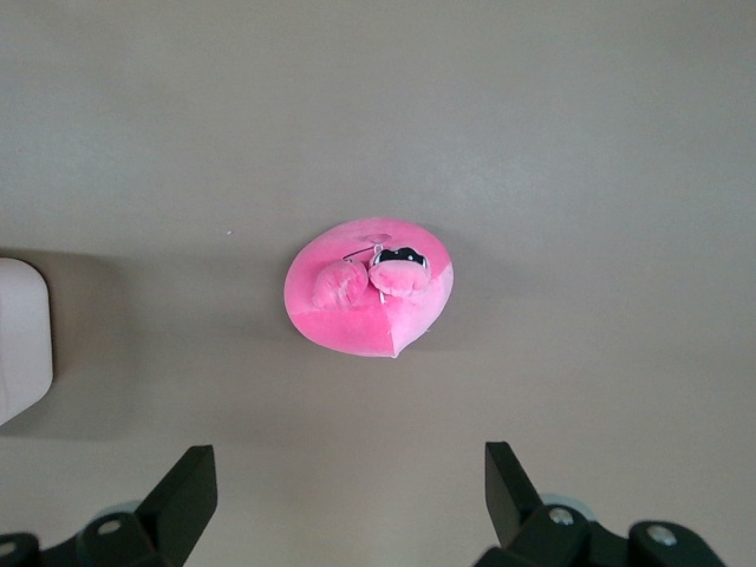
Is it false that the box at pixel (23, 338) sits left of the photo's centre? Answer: no
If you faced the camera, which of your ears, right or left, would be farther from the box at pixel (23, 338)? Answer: left
